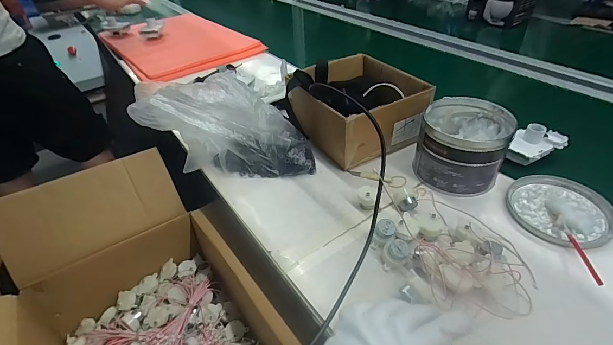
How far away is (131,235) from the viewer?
58.5 centimetres

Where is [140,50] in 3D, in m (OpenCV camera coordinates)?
(-0.513, -0.379, 1.015)

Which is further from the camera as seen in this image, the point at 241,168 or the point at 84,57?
the point at 84,57

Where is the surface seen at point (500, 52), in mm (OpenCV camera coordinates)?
(546, -338, 923)

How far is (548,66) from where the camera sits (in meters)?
0.824

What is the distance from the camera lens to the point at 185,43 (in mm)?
1059

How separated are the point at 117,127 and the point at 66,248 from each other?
0.816 metres

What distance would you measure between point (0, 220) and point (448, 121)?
71.0 centimetres

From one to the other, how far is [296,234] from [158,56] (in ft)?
2.618

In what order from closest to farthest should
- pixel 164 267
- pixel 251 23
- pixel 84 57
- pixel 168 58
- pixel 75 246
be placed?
1. pixel 75 246
2. pixel 164 267
3. pixel 168 58
4. pixel 84 57
5. pixel 251 23

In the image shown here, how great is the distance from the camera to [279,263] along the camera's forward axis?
0.427 meters

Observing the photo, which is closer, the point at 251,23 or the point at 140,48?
the point at 140,48

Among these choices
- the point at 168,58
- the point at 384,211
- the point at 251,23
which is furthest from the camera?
the point at 251,23

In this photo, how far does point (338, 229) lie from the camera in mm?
462

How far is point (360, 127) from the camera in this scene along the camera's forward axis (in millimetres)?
506

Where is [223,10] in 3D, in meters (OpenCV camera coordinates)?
(-0.660, -1.291, 2.617)

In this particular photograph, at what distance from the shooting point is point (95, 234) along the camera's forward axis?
554 millimetres

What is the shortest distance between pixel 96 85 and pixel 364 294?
130.8cm

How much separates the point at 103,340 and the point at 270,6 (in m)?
2.067

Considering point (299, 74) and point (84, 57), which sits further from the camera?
point (84, 57)

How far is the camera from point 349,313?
0.317 meters

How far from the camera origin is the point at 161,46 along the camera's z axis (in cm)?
104.7

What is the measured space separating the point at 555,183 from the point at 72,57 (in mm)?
1517
